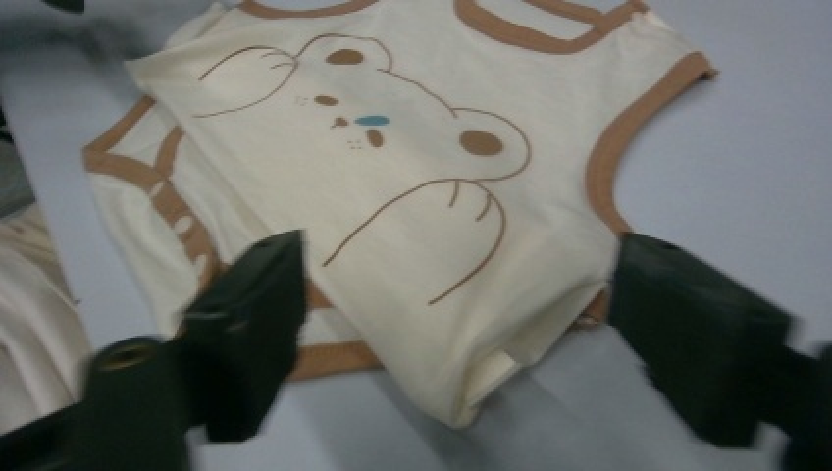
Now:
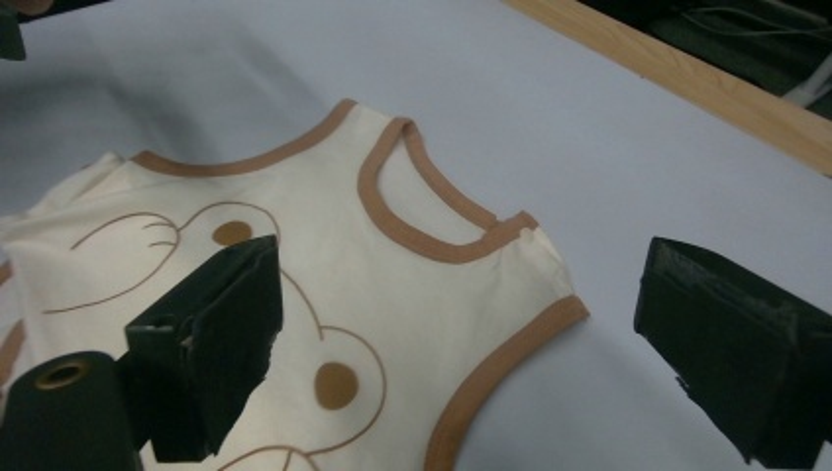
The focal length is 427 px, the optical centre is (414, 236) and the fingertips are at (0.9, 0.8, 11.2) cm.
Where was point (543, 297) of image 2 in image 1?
[666, 59]
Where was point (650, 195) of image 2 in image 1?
out of view
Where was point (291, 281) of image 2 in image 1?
[413, 83]
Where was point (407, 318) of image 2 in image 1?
[533, 95]
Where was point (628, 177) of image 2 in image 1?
out of view
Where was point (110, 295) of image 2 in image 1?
[247, 103]
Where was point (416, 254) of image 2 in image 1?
[529, 50]
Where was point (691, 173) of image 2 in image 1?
out of view
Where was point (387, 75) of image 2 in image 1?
out of view
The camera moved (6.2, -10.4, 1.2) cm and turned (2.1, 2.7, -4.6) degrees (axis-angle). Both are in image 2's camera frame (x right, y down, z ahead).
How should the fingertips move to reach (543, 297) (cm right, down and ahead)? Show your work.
Same point in image 1: (666, 59)
Lens distortion: small
With the camera's turn undone = (666, 59) rotated by (-2.1, -2.7, 4.6) degrees = (649, 100)
Shift in y = 100 - 297 = -197 px
Pixels from centre = 100 - 236 = -136 px
Depth = (focal length * move down - pixels from centre * move ahead) / shift = (427 * (-10.4) - (-136) * 1.2) / (-197) = (-4440.8 - (-163.2)) / (-197) = -4277.6 / (-197) = 21.7 cm
Right of the camera = (x - centre x) * depth / focal length = (543 - 414) * 21.7 / 427 = 6.6 cm
Down from the camera = (y - centre y) * depth / focal length = (297 - 236) * 21.7 / 427 = 3.1 cm
From the fingertips = (right, down, depth) - fingertips = (6.6, 3.1, 21.7) - (0.9, 0.8, 11.2) = (5.7, 2.3, 10.5) cm
Would the fingertips close on that exact spot? no
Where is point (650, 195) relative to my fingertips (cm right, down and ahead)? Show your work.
Same point in image 1: out of view, so can't triangulate
Depth by eye: about 26.4 cm
Right of the camera = (x - centre x) * depth / focal length = (650 - 414) * 26.4 / 427 = 14.6 cm
Down from the camera = (y - centre y) * depth / focal length = (195 - 236) * 26.4 / 427 = -2.5 cm
From the fingertips = (right, down, depth) - fingertips = (14.6, -2.5, 26.4) - (0.9, 0.8, 11.2) = (13.7, -3.3, 15.2) cm
Would the fingertips close on that exact spot? no
